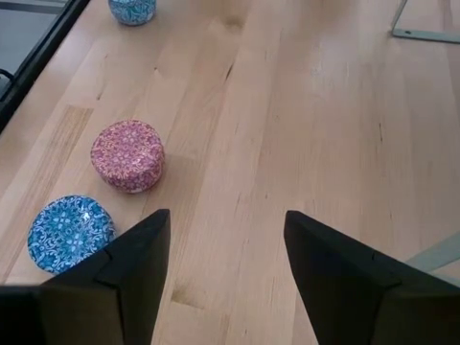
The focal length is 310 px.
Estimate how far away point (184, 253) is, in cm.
25.9
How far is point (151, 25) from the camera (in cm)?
41.1
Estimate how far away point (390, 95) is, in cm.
32.6
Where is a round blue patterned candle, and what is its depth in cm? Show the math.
Pixel: (72, 231)
Edges: (30, 254), (103, 208)
Span in the image = sqrt((103 - 30)^2 + (254 - 208)^2) = 86 px
True span: about 6.2 cm
Distance from the camera = focal length * true span / span in the image = 310 * 6.2 / 86 = 22.3 cm
